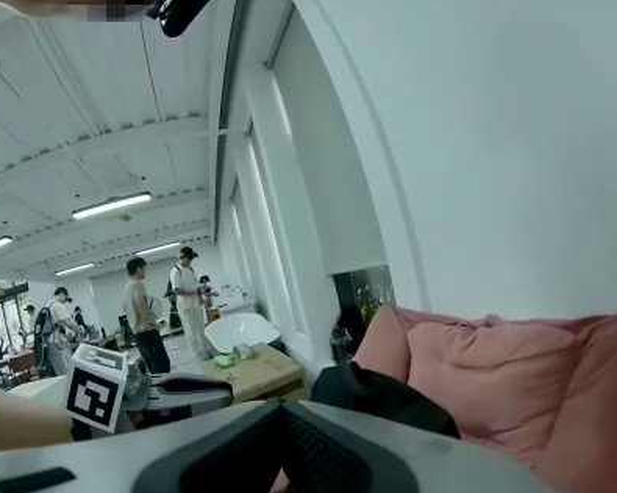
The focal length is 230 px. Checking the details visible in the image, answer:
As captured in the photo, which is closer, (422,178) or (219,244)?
(422,178)

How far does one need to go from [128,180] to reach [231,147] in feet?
5.859

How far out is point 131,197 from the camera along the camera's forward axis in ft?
9.240

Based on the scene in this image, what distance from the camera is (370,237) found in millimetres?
1050

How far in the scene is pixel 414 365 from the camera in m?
0.515

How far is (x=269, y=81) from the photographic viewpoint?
160.0cm

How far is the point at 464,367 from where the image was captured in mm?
383

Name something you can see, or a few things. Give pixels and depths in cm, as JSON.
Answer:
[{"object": "backpack", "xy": [381, 393], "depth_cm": 27.5}]

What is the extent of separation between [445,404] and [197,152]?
352.6 centimetres

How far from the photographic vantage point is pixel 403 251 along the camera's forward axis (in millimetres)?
628

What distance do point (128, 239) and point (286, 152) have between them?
412.3 cm

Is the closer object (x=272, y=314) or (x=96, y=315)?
(x=272, y=314)

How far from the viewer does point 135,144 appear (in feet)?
6.780

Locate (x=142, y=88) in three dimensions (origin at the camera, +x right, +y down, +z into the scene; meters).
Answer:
(-1.412, -1.489, 1.663)

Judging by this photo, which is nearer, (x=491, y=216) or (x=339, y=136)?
(x=491, y=216)

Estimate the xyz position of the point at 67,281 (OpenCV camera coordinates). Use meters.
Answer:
(-4.890, 0.515, 3.381)

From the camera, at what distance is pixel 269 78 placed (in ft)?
5.267

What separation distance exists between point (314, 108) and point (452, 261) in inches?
43.84
